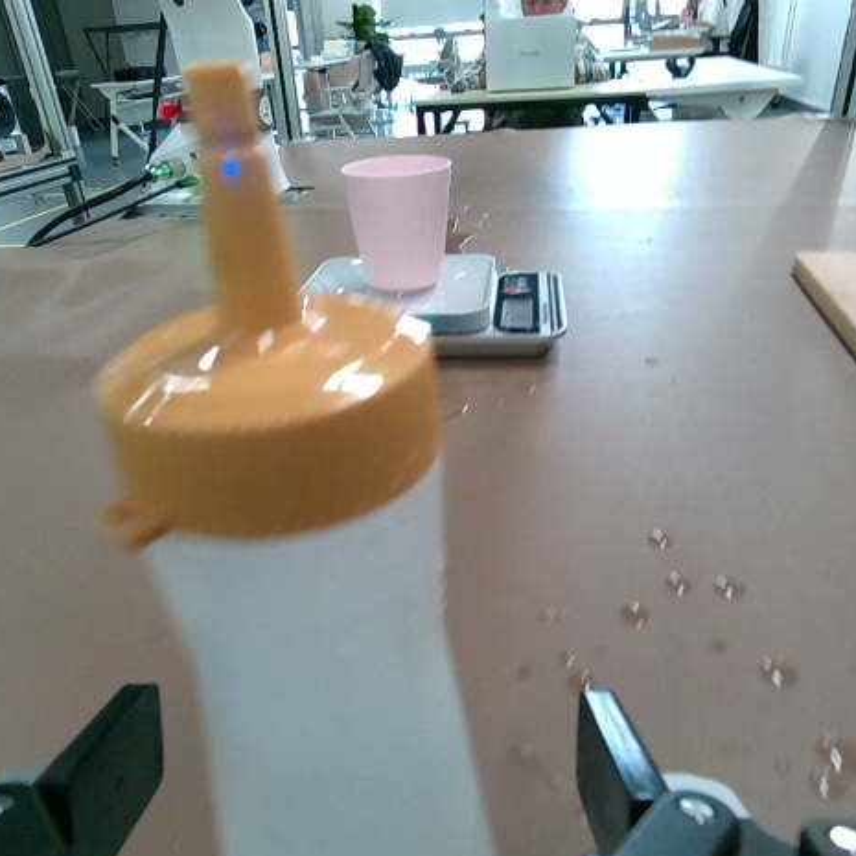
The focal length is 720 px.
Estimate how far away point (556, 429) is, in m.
0.404
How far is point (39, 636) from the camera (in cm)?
28.6
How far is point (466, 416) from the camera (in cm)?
42.4
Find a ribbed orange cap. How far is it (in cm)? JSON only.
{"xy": [273, 413], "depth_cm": 9.0}
